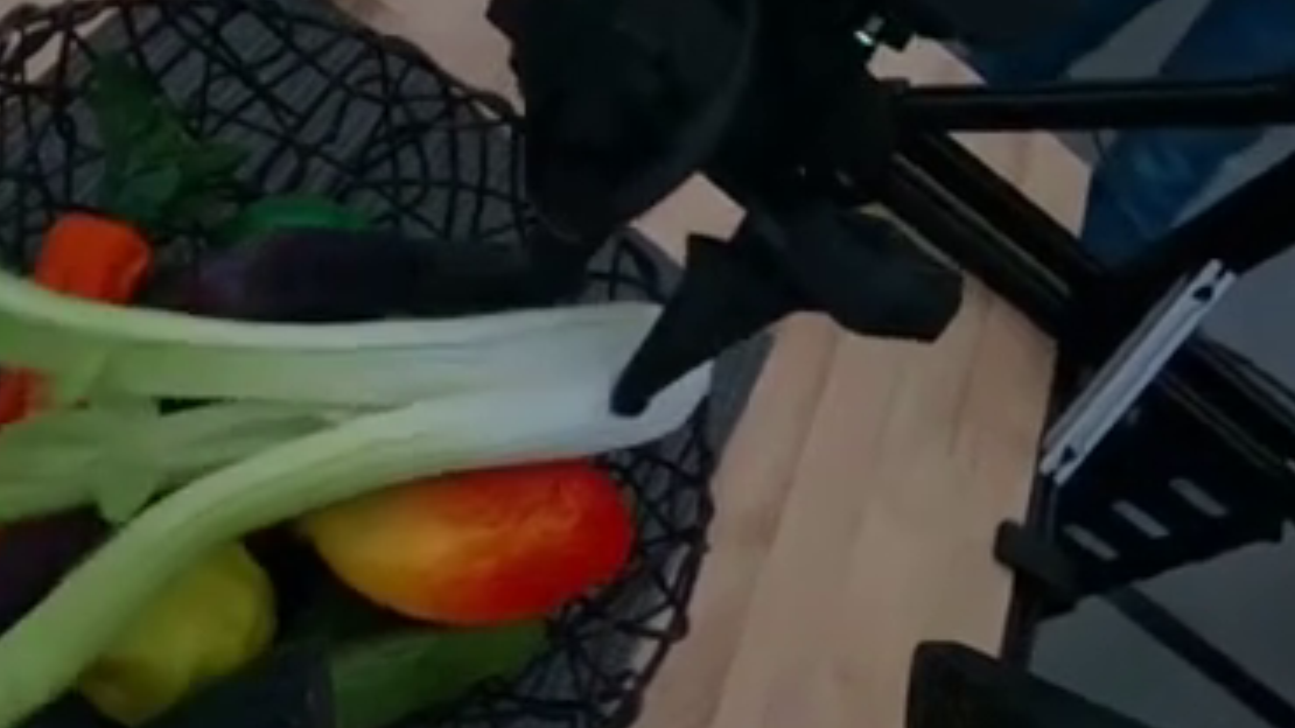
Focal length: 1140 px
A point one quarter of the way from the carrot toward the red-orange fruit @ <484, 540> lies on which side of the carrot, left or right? right
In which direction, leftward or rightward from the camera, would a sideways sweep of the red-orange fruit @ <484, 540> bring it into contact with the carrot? leftward
